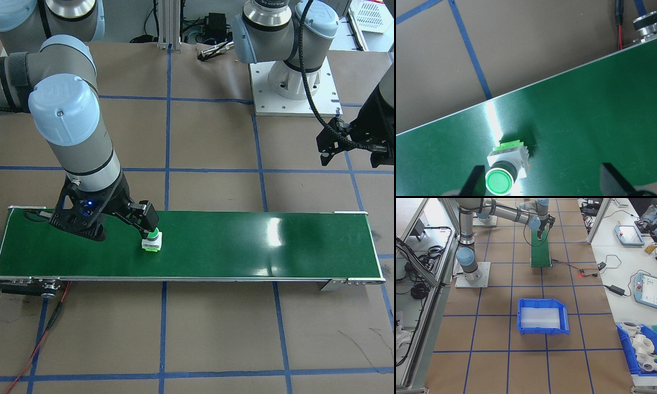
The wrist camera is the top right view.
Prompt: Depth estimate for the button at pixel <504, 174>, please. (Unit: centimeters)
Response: It's 18.0 cm away.

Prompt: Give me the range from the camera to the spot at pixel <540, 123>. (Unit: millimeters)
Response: The camera is 217 mm from the spot at pixel <540, 123>.

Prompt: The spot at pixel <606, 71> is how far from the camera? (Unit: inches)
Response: 7.9 in from the camera.

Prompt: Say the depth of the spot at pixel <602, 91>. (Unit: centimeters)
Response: Maybe 20.3 cm.

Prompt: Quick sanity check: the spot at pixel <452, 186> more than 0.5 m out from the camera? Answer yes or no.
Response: No

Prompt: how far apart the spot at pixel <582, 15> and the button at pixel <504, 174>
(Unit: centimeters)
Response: About 22.4 cm apart.

